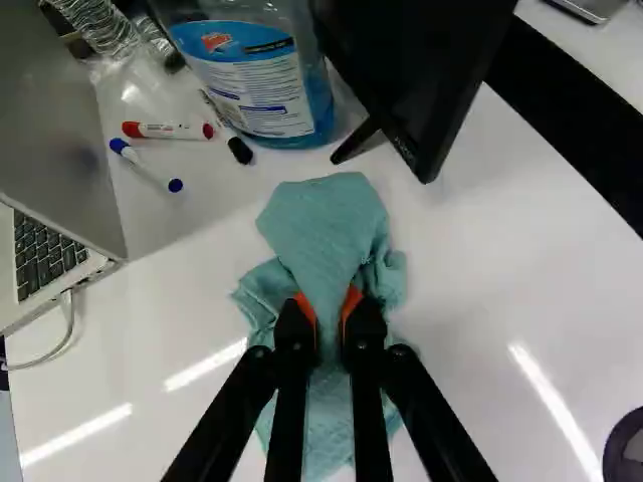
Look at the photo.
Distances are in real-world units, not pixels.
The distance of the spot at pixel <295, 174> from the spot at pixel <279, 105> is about 7 cm.
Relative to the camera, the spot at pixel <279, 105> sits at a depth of 20 cm.
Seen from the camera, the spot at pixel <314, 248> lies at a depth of 15 cm.
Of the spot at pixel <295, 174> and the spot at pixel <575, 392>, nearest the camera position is the spot at pixel <575, 392>.
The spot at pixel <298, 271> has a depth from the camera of 15 cm.
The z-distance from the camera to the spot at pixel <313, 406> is 15 cm.
